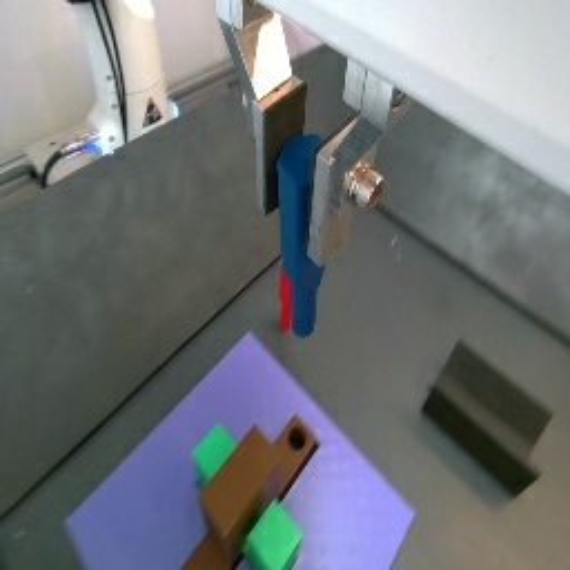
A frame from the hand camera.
What is the depth value of the spot at x=308, y=542?
(A) 50.7cm (B) 31.2cm
B
What is the depth value of the spot at x=359, y=254?
(A) 37.9cm (B) 59.3cm (C) 24.2cm (D) 15.4cm
B
What is the depth value of the spot at x=32, y=542?
(A) 69.2cm (B) 34.9cm
B
What is the depth value of the spot at x=116, y=475?
(A) 21.8cm (B) 33.4cm
B
What is the depth value of the spot at x=499, y=185?
(A) 91.0cm (B) 35.1cm (C) 56.5cm
C
What is the depth value of the spot at x=533, y=495?
(A) 39.6cm (B) 57.0cm
A
Please tell me the depth of the spot at x=559, y=237 as seen from the camera.
(A) 52.4cm (B) 18.6cm (C) 31.2cm (D) 87.8cm
A
Judging from the image, how far is the spot at x=359, y=254 from the spot at x=32, y=542?
(A) 30.3cm (B) 51.3cm (C) 17.9cm
B
